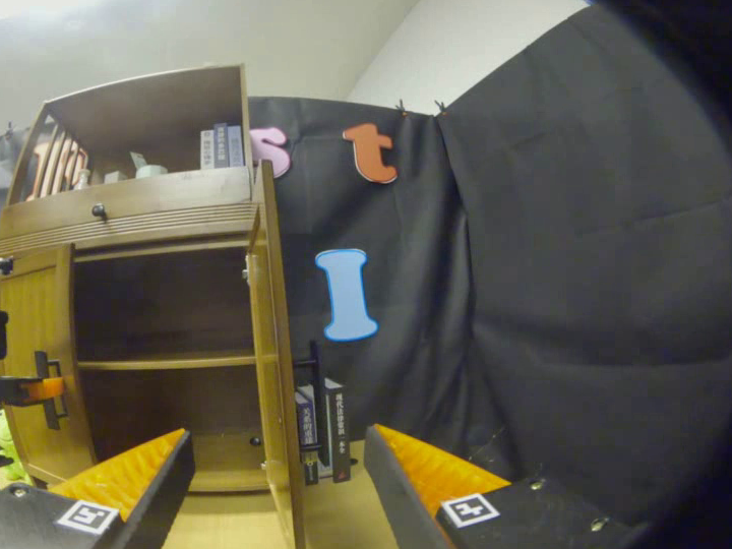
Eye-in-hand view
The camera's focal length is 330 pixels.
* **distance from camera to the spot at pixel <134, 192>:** 5.7 in
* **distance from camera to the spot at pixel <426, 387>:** 11.5 in
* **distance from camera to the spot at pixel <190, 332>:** 8.7 in
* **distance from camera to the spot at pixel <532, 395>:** 9.8 in
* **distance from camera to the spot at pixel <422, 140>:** 15.2 in
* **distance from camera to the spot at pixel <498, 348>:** 11.5 in
